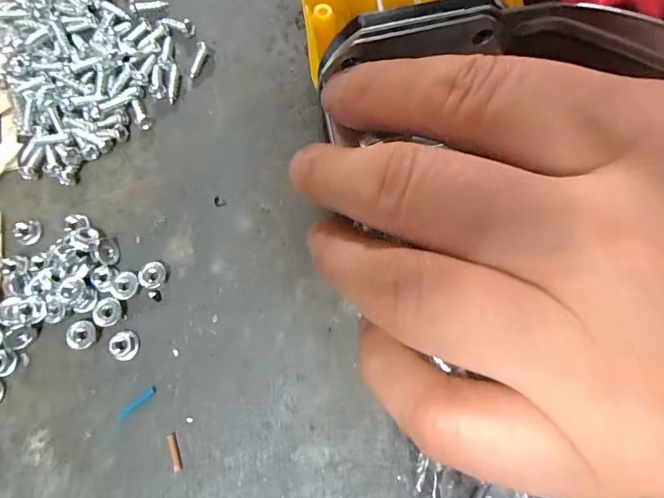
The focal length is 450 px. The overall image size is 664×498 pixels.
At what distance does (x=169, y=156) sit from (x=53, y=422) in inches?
3.69

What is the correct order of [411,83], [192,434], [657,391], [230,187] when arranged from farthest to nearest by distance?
1. [230,187]
2. [192,434]
3. [411,83]
4. [657,391]

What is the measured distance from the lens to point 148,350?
0.143 m

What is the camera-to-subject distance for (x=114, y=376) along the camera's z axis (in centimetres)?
14.1

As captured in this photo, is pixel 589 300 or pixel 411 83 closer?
pixel 589 300

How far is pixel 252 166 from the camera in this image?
16.0cm

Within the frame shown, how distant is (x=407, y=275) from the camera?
79 millimetres

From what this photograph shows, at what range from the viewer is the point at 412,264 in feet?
0.265

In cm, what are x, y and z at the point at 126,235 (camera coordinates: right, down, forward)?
(-7.0, -0.5, 15.4)

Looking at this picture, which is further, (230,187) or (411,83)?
(230,187)

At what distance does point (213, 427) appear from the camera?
0.137 meters

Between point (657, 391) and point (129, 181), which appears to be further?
point (129, 181)

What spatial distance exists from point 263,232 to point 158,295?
4.0 cm

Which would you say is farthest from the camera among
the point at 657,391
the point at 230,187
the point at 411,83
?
the point at 230,187

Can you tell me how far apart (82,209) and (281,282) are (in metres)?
0.075

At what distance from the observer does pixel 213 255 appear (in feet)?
0.498

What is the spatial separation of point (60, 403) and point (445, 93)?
0.142 meters

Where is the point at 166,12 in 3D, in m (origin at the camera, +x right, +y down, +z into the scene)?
(-0.065, -0.093, 0.176)

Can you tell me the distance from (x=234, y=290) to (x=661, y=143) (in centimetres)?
11.8

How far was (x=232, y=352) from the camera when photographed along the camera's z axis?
142mm

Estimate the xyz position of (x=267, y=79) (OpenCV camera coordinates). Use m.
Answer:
(-0.024, -0.064, 0.170)

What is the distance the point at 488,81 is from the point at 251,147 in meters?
0.095

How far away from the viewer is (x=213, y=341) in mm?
143
